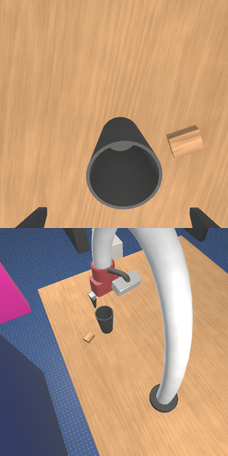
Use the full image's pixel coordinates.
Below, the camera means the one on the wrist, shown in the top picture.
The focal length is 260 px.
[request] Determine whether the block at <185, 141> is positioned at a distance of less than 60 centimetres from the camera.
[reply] yes
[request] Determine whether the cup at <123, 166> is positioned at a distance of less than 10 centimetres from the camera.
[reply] no
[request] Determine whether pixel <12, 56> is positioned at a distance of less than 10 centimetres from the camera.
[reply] no
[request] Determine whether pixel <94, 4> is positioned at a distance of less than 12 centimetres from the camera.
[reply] no
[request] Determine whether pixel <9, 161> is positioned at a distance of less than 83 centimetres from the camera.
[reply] yes
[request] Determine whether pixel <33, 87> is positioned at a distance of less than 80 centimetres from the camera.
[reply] yes
